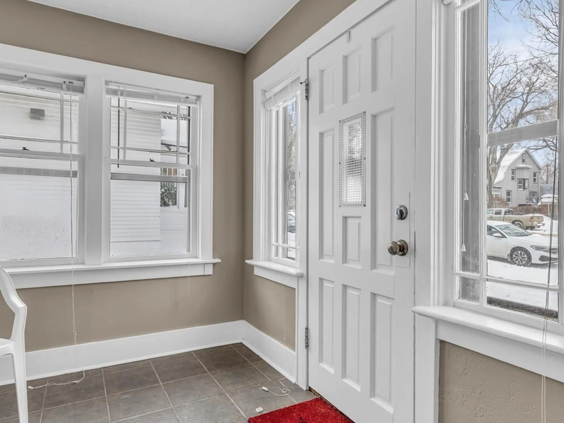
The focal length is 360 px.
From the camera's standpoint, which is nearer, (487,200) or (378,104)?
(487,200)

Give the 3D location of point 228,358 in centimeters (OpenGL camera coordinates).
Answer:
(-43, -119, -283)

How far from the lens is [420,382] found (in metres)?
1.54

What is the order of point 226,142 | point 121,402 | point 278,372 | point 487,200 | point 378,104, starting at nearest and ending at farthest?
point 487,200 < point 378,104 < point 121,402 < point 278,372 < point 226,142

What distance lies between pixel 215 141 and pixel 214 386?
6.47 feet

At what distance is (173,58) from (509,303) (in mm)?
2915

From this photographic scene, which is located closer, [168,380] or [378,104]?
[378,104]

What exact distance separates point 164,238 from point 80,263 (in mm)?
652

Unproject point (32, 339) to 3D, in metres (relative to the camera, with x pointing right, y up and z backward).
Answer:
(-1.78, -0.92, -2.50)

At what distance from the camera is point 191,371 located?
8.48 ft

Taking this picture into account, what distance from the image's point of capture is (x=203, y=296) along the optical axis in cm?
309

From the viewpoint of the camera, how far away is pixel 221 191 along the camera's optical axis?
10.5 feet

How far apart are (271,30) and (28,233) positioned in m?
2.39

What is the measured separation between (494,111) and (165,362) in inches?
107

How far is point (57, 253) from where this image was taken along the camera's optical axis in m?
2.63

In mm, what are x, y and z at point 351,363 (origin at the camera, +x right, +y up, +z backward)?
(388, -852, -1976)

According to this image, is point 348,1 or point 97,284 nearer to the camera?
point 348,1

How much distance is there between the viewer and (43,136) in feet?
8.60

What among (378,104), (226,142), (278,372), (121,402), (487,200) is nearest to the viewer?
(487,200)

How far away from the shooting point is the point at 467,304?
1.45 meters

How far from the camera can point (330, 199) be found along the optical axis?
2.16 m

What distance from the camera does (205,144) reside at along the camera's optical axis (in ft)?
10.2

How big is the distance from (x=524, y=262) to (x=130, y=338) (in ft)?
8.82
